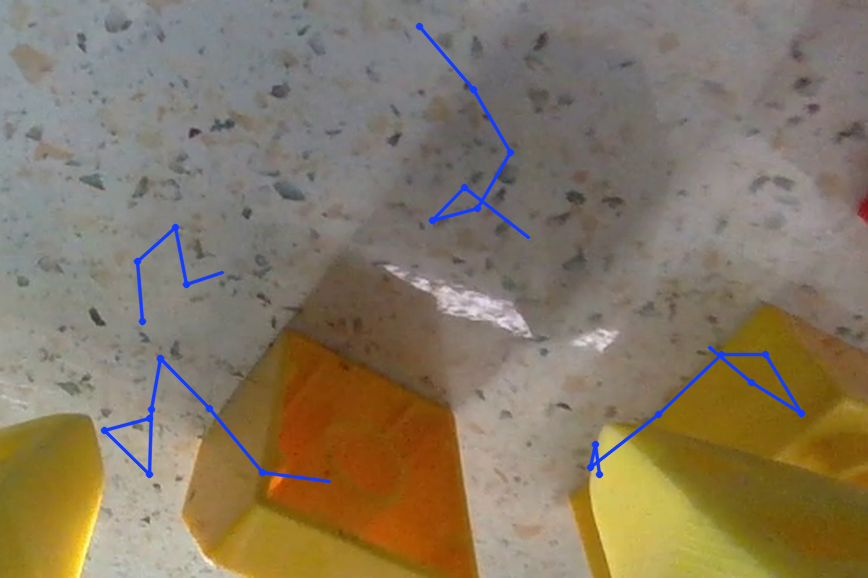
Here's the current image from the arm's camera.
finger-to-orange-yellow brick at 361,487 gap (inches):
0.3
